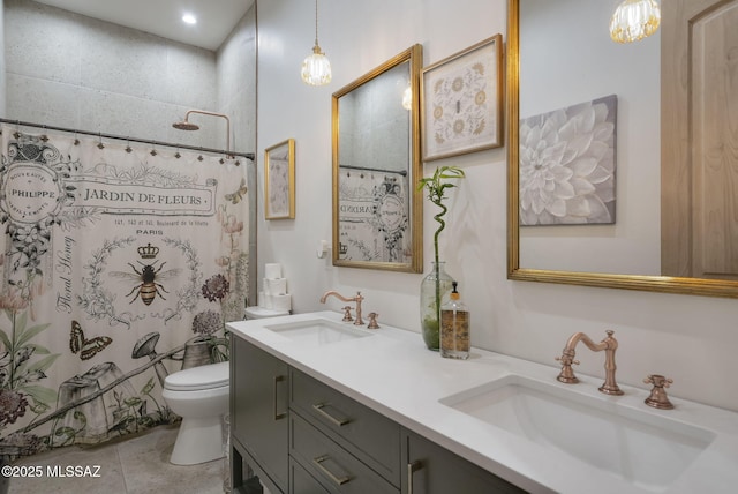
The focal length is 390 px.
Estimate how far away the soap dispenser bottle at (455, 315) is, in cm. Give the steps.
Opposite edges: (455, 281), (455, 359)
Actual size ≈ 23.8 cm
Size in pixels = 359 - 281 = 78 px
Distance = focal length * actual size / size in pixels = 390 * 23.8 / 78 = 119.0 cm
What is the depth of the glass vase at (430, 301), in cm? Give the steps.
Opposite edges: (442, 261), (425, 346)
Actual size ≈ 29.2 cm
Size in pixels = sqrt((442 - 425)^2 + (346 - 261)^2) = 87 px
Distance = focal length * actual size / size in pixels = 390 * 29.2 / 87 = 130.9 cm
